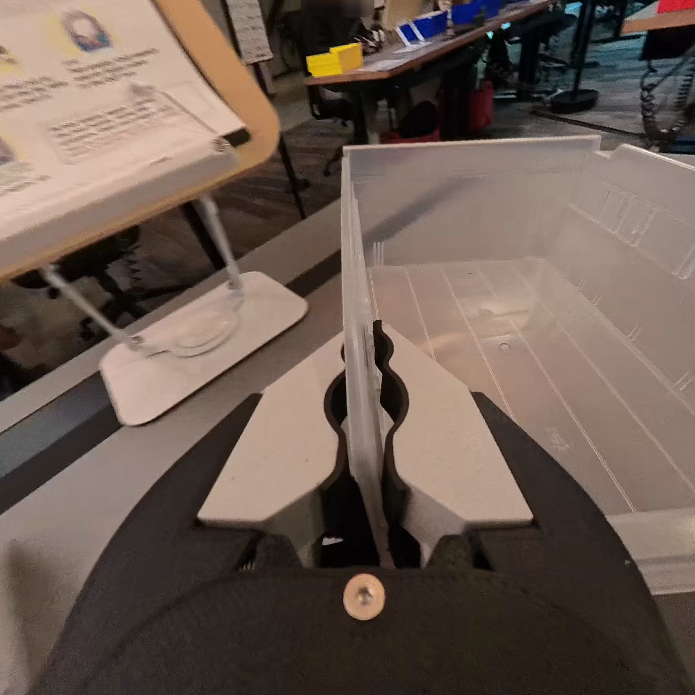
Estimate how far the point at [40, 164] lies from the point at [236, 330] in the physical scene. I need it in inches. 8.1 in
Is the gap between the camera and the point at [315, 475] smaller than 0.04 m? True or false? false
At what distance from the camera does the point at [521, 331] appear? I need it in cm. 25.3 cm
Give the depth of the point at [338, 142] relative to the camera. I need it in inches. 149.7 in
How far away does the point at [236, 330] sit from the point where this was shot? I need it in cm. 41.1 cm
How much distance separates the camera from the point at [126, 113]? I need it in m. 0.305 m
